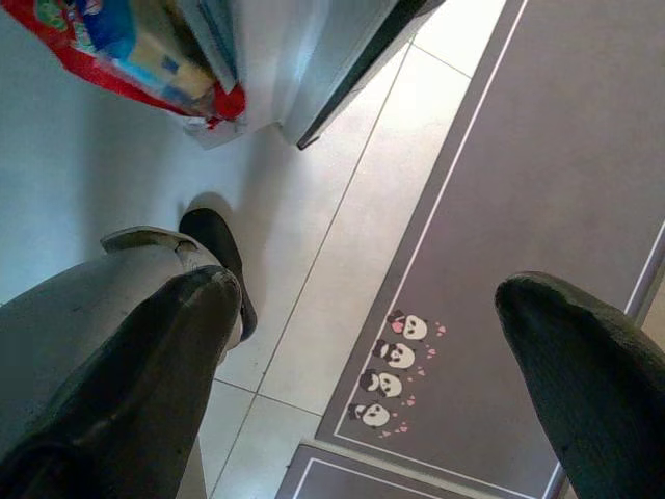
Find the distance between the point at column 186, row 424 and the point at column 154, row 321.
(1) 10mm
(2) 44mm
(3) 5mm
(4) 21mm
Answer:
4
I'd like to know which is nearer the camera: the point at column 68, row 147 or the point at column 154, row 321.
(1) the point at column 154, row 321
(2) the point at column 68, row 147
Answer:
1
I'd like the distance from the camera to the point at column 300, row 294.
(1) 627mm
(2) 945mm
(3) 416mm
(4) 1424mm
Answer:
1
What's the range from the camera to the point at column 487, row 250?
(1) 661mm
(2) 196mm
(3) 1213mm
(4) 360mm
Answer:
1
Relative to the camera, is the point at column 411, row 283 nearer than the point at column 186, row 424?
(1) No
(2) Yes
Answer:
1
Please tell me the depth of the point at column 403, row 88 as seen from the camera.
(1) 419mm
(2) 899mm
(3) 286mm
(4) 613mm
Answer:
4
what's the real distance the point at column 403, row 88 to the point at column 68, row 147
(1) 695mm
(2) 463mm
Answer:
2
